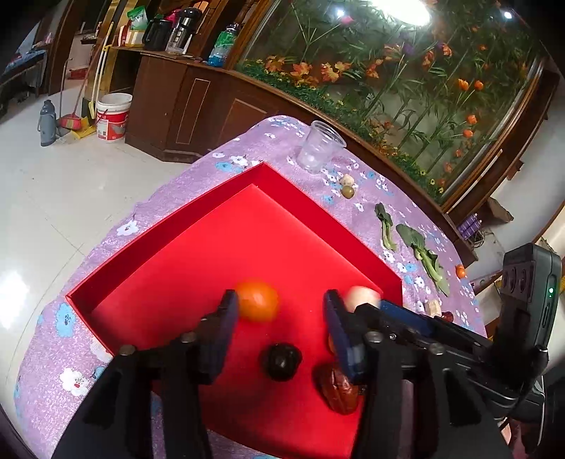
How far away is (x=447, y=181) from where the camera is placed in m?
1.231

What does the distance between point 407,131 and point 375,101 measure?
11.74 inches

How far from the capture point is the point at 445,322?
14.6 centimetres

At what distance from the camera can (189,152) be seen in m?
1.381

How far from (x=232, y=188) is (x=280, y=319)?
0.133 m

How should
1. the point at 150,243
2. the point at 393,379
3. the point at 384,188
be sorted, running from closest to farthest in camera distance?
the point at 393,379 → the point at 150,243 → the point at 384,188

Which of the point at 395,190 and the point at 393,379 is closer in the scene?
the point at 393,379

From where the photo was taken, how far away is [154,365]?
0.196 feet

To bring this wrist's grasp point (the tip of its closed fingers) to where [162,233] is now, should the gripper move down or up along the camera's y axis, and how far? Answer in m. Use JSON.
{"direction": "up", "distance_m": 0.038}

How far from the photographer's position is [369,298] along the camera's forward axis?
0.654 ft

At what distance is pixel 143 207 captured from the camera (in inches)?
6.90

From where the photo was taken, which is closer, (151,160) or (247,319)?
(247,319)

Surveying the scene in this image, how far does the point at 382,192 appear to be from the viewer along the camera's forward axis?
0.578m

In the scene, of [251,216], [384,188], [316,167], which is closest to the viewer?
[251,216]

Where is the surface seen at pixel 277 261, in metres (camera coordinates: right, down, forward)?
(-0.005, 0.022, 0.204)

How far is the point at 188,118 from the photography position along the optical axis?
1166 millimetres

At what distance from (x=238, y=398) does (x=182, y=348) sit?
0.076 meters

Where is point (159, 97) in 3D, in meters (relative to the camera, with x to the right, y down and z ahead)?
(-0.768, -0.883, 0.992)

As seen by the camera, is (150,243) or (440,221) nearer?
(150,243)

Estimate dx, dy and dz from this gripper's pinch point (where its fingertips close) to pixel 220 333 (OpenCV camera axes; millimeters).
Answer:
(-25, 4, -50)

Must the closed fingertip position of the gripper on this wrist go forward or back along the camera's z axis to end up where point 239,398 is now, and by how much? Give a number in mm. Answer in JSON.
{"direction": "back", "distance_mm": 20}

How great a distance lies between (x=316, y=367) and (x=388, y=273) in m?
0.159

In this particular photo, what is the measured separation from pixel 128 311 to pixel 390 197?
66.6cm

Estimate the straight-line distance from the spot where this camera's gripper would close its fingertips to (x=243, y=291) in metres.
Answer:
0.028

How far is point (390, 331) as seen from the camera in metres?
0.123

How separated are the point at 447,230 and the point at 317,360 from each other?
1701 millimetres

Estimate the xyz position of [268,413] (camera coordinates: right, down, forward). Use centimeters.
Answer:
(-0.9, 11.8, 11.1)
